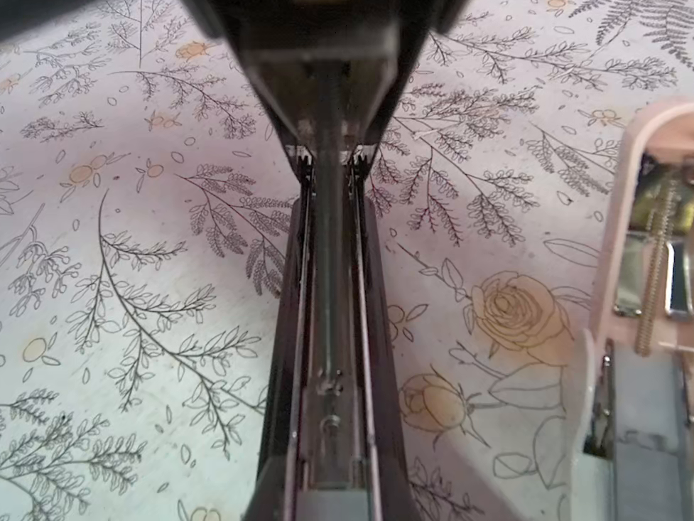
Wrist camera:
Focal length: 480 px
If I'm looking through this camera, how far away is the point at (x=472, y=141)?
Around 20.3 cm.
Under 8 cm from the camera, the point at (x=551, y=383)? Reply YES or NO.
NO.
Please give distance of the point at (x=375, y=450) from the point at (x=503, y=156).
14.3 cm
